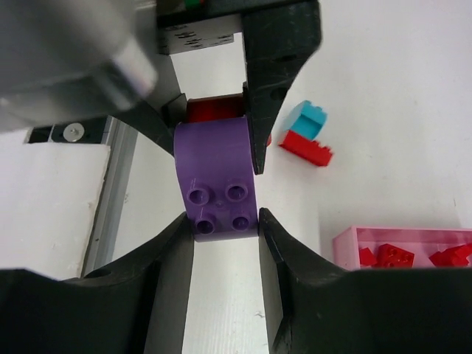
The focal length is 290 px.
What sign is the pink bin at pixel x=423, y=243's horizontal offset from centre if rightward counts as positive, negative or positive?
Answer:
Positive.
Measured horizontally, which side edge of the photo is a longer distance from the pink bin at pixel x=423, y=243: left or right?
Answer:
Left.
